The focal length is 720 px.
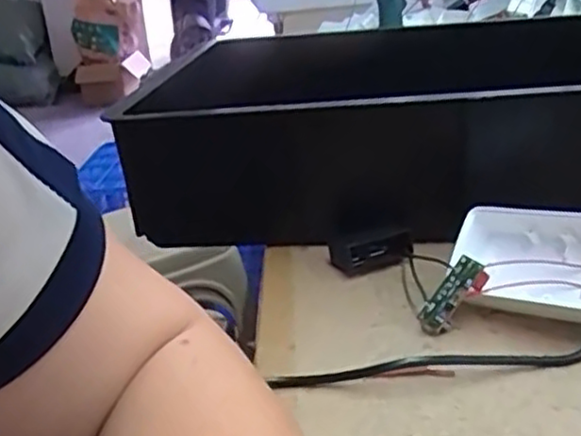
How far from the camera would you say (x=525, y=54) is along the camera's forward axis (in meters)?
0.718

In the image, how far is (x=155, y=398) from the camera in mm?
228

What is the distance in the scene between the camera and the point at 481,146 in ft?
1.540

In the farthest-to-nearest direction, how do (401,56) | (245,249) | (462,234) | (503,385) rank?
(401,56) > (245,249) > (462,234) > (503,385)

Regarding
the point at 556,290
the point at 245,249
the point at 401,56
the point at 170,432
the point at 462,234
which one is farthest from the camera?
the point at 401,56

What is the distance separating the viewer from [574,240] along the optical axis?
405mm

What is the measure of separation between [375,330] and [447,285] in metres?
0.047

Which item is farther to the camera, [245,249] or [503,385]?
[245,249]

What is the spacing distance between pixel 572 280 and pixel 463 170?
106mm

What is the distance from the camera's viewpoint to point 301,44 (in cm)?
77.4

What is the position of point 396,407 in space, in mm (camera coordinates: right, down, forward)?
(50, 90, 341)

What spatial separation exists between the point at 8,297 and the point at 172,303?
0.212 feet

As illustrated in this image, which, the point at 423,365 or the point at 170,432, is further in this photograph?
the point at 423,365

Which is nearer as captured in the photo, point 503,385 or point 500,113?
point 503,385

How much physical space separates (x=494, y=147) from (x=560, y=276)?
4.08 inches

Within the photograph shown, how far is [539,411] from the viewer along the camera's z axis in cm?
33.1

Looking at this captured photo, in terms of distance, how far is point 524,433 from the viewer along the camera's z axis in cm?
31.8

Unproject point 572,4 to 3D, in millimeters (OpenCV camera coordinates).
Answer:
(338, -256, 865)

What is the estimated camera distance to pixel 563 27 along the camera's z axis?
2.475 ft

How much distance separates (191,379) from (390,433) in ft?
0.407

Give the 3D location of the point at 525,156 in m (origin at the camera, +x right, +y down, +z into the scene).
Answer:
(0.150, -0.039, 0.461)

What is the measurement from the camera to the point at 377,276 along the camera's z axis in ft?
1.516

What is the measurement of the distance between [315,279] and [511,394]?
0.539 ft
